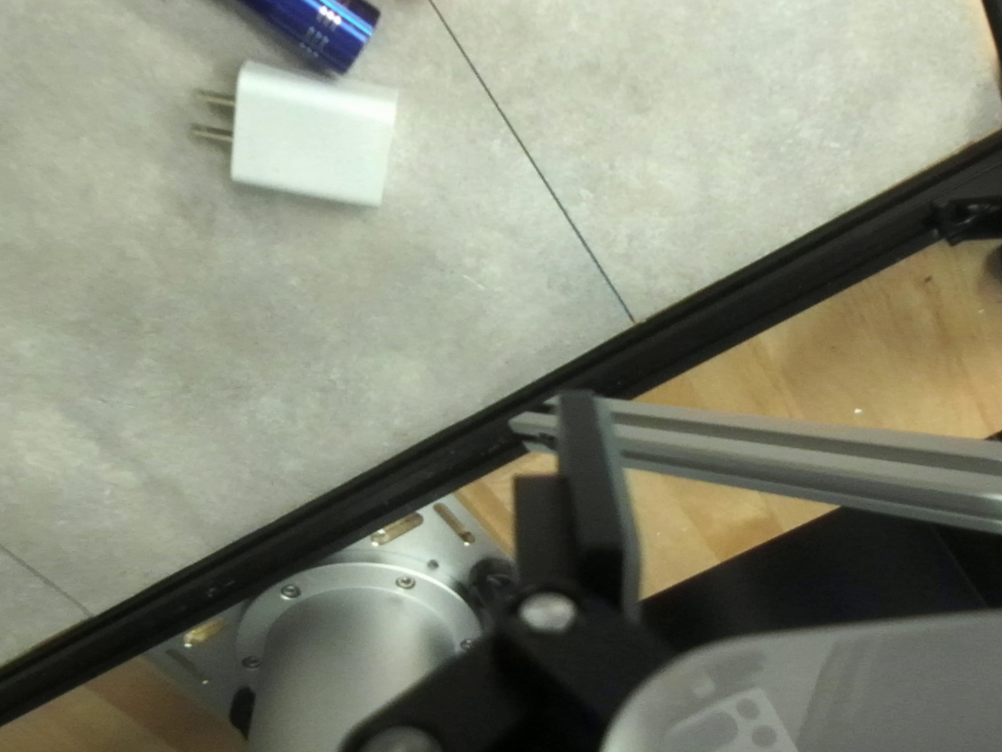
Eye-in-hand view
Query: The white charger at (315, 135) less wide than 9 centimeters? Write 1 for yes and 0 for no.
Result: 1
